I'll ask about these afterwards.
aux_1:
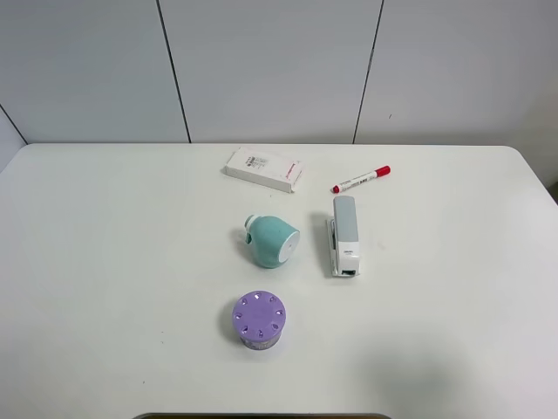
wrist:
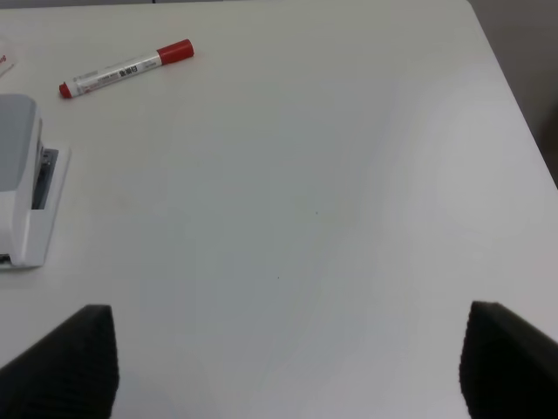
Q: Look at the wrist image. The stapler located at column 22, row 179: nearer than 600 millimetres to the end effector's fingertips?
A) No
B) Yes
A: B
